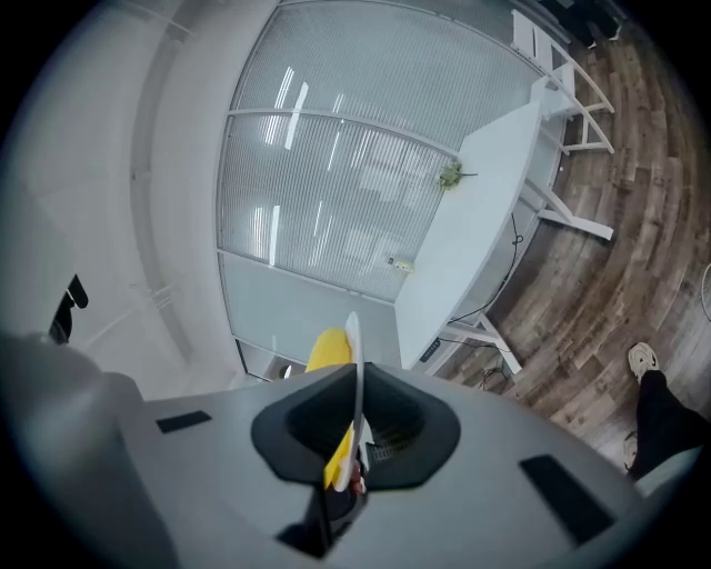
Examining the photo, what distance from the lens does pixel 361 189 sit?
0.96 metres

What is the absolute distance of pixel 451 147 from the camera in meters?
0.76

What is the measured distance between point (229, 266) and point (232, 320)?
71.0cm

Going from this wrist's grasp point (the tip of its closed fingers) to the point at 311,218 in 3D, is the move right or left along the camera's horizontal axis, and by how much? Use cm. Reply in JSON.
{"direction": "left", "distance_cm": 30.5}

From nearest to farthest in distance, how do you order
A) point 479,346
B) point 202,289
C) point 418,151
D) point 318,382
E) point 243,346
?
point 318,382 < point 418,151 < point 479,346 < point 202,289 < point 243,346

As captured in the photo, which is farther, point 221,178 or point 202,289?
point 202,289

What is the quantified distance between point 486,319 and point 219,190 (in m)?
2.40

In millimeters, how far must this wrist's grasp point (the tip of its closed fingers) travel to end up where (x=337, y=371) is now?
16

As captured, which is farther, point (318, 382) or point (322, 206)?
point (322, 206)

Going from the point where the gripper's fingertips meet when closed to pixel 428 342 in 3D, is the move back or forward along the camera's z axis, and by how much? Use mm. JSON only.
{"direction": "forward", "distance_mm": 526}

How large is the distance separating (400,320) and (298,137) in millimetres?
1337

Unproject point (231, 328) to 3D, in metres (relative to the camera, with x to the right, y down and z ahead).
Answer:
(-1.512, 0.553, 1.699)

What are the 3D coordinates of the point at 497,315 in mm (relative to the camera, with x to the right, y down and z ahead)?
(1132, 268, 1129)

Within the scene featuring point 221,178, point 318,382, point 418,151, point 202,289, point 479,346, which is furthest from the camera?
point 202,289

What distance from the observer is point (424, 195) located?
0.93m

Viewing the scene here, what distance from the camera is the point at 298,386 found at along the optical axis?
0.07m

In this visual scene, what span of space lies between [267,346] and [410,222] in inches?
75.43

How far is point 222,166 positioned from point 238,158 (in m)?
0.17

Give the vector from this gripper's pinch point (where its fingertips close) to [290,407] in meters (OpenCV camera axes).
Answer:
(-0.019, -0.005, -0.053)

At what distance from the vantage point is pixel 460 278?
1.817ft

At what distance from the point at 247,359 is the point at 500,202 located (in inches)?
119.27

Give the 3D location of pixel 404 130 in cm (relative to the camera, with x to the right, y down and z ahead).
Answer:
(26.9, -87.1, 75.2)

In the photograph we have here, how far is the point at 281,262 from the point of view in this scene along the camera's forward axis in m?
1.24

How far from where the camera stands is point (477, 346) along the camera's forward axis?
1.25 m

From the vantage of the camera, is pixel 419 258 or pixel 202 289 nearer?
pixel 419 258

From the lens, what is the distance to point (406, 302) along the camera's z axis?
1038mm

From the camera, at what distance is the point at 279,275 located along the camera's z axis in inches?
50.93
